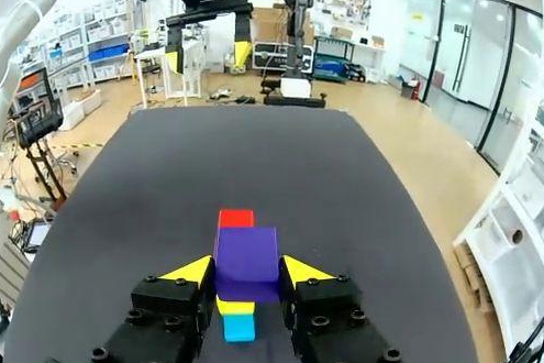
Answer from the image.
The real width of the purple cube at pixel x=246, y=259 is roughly 2.8 cm.
